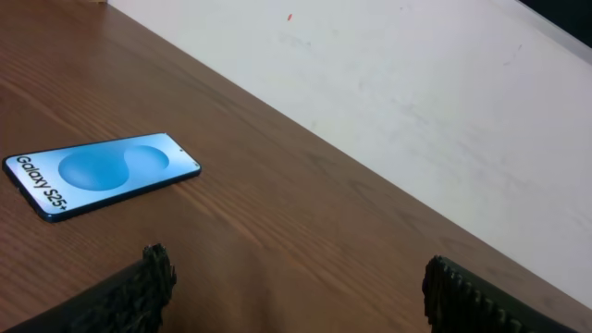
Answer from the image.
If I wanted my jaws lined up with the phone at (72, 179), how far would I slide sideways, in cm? Left: 19.8 cm.
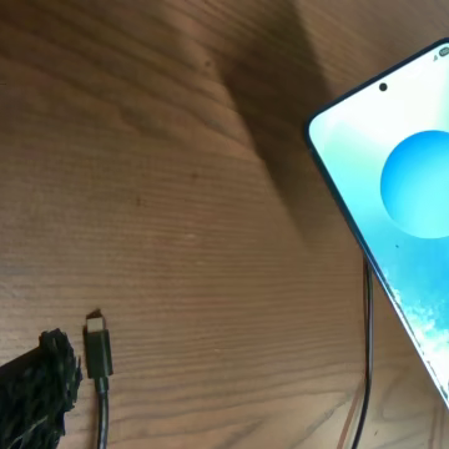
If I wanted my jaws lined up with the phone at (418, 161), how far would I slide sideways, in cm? Right: 6.1 cm.
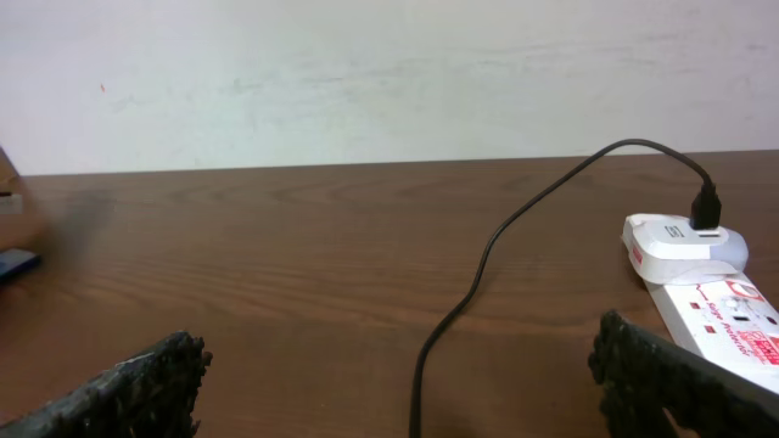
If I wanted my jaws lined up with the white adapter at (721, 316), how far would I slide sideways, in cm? Right: 22.7 cm.
